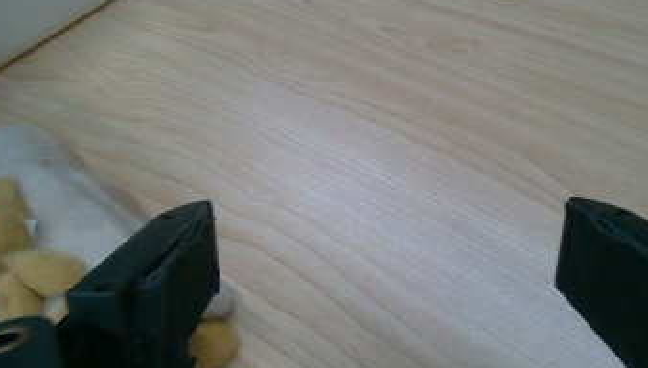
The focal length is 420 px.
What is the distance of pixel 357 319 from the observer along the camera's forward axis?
185 millimetres

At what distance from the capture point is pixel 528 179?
0.21 metres

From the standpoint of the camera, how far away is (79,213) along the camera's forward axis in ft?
0.69

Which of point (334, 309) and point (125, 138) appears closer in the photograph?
point (334, 309)

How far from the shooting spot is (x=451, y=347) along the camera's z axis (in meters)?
0.17

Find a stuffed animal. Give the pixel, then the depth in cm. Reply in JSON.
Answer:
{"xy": [6, 238], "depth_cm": 18.3}

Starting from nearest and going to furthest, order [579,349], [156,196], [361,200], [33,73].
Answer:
[579,349] → [361,200] → [156,196] → [33,73]

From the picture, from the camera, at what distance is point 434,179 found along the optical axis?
221mm

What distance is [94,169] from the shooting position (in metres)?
0.27

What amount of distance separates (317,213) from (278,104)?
0.296 feet

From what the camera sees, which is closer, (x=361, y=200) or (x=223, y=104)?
(x=361, y=200)

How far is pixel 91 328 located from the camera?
0.208 feet

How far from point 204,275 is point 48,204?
0.16 m

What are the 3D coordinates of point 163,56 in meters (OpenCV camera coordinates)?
(-0.121, -0.097, 0.327)

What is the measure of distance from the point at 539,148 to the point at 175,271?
0.689 ft

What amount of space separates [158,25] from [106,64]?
0.05 m

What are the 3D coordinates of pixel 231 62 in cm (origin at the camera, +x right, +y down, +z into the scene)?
(-6.7, -8.9, 30.9)

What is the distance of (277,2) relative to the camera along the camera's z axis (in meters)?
0.34
